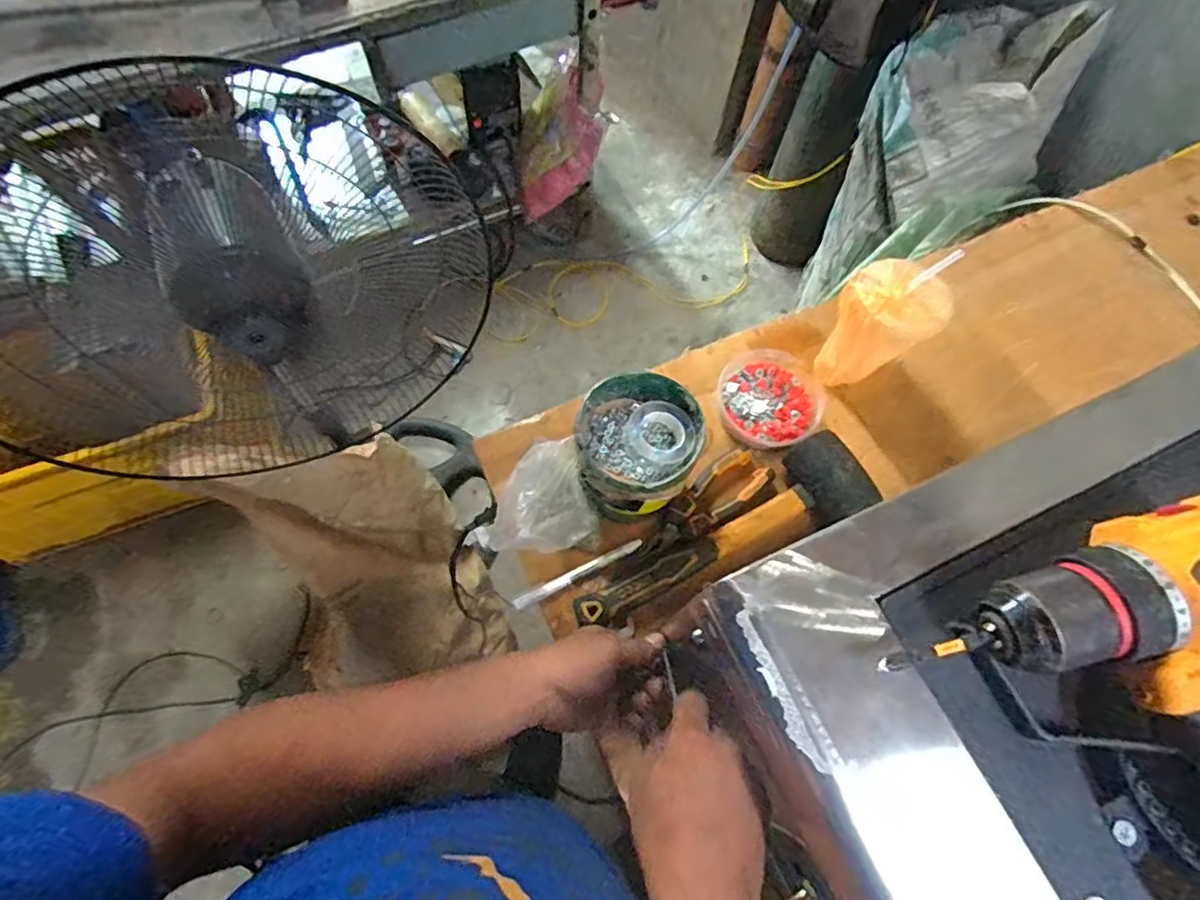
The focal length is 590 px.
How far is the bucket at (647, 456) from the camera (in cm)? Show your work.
Edges: (625, 373), (625, 522)
Actual span ≈ 14.2 cm
Span in the image = 522 − 373 = 149 px
Distance = focal length × actual span ÷ span in the image = 590 × 14.2 ÷ 149 = 56.2 cm
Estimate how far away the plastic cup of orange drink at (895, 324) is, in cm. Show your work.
Edges: (816, 377), (963, 251)
Actual span ≈ 20.5 cm
Span in the image = √((963 − 816)² + (377 − 251)²) = 194 px
Distance = focal length × actual span ÷ span in the image = 590 × 20.5 ÷ 194 = 62.3 cm
